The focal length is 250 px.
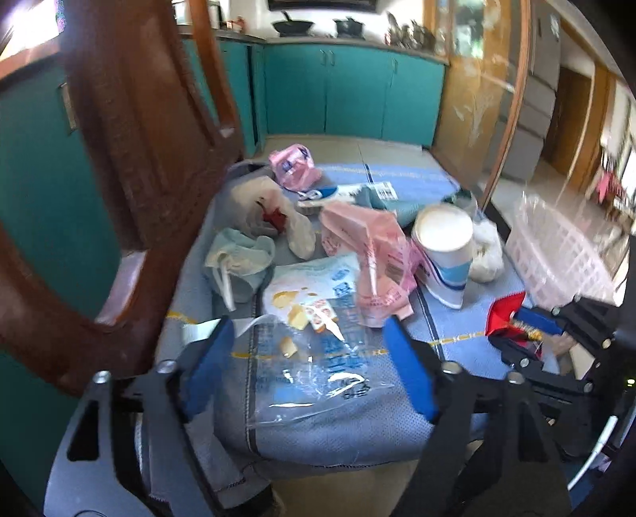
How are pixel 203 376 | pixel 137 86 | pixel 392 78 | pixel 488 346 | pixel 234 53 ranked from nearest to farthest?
pixel 203 376 < pixel 137 86 < pixel 488 346 < pixel 234 53 < pixel 392 78

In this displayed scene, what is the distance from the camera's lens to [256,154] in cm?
140.2

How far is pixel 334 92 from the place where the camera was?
138.2 cm

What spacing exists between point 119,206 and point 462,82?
1758 mm

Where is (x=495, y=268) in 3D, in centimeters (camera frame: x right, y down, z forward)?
(20.8, 1.3, 21.2)

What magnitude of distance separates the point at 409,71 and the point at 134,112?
177.1 centimetres

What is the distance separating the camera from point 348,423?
15.1cm

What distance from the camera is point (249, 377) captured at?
0.177 metres

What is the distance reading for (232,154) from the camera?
308 millimetres

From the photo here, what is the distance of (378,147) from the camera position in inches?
62.76

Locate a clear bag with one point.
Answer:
(318, 358)

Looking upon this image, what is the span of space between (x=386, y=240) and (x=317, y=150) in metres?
1.456

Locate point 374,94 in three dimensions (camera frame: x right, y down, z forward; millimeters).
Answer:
(454, -1102, 1362)

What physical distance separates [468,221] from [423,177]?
0.267 meters

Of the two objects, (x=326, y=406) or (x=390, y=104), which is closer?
(x=326, y=406)

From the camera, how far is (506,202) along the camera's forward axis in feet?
4.016

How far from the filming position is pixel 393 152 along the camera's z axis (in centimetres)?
154.6

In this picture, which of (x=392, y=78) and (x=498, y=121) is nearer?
(x=498, y=121)
